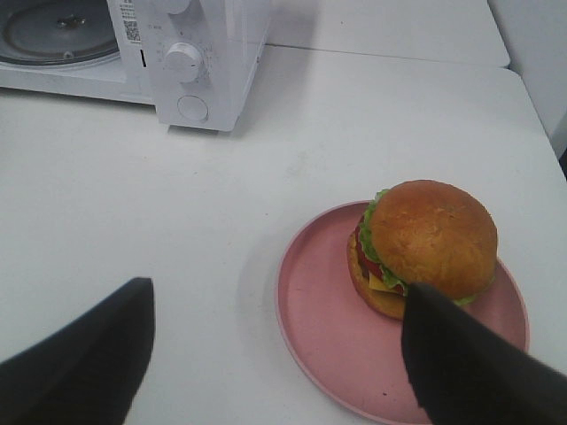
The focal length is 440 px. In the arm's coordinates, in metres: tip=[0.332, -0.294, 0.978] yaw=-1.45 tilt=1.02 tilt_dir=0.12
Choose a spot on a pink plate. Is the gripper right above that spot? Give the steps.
Pink plate: at (330, 340)
Where the gripper would land: below the image
Offset right in the image ≈ 0.043 m
Offset up in the image ≈ 0.079 m
Image right, in the arm's axes = (cos(yaw), sin(yaw)) = (cos(-1.45), sin(-1.45)) = (0.121, -0.993)
Image up, in the arm's axes = (-sin(yaw), cos(yaw)) = (0.993, 0.121)
Move = offset right · image right + offset up · image up = 0.043 · (0.121, -0.993) + 0.079 · (0.993, 0.121) = (0.084, -0.033) m
Target = tip + move = (0.332, -0.294) + (0.084, -0.033) = (0.416, -0.327) m
Distance to move = √(0.084² + (-0.033)²) = 0.090 m
Lined up (within 0.02 m)? 0.090 ≥ 0.02, so no
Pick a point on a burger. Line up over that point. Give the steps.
Burger: at (425, 247)
Where the gripper would land: below the image
Offset right in the image ≈ 0.103 m
Offset up in the image ≈ 0.112 m
Image right, in the arm's axes = (cos(yaw), sin(yaw)) = (cos(-1.45), sin(-1.45)) = (0.121, -0.993)
Image up, in the arm's axes = (-sin(yaw), cos(yaw)) = (0.993, 0.121)
Move = offset right · image right + offset up · image up = 0.103 · (0.121, -0.993) + 0.112 · (0.993, 0.121) = (0.124, -0.089) m
Target = tip + move = (0.332, -0.294) + (0.124, -0.089) = (0.456, -0.383) m
Distance to move = √(0.124² + (-0.089)²) = 0.153 m
Lined up already (within 0.02 m)? 0.153 ≥ 0.02, so no
